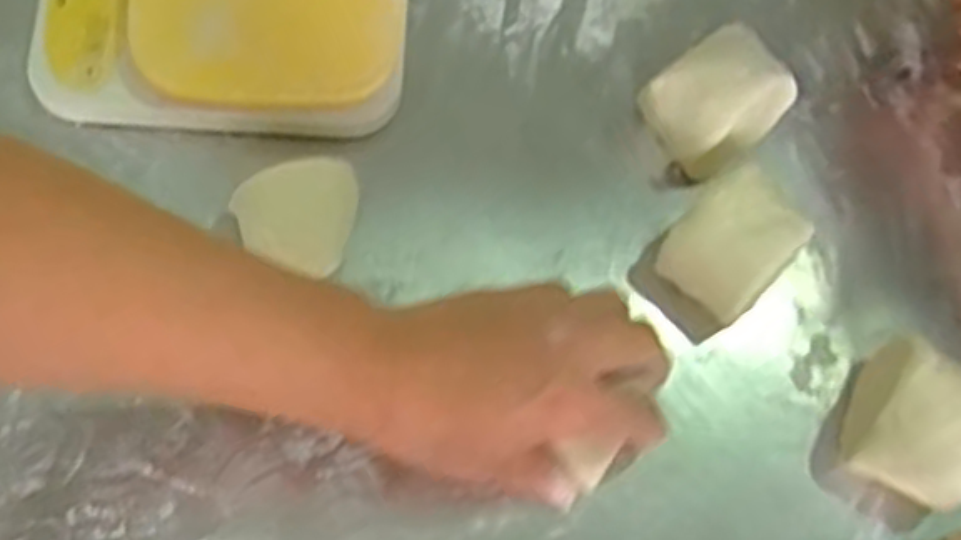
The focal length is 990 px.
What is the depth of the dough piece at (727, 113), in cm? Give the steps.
Opposite edges: (667, 161), (784, 64)
Actual size: about 7.8 cm
Size in the image = sqrt((784 - 667)^2 + (161 - 64)^2) = 152 px
Depth = focal length * actual size / size in the image = 990 * 7.8 / 152 = 50.8 cm
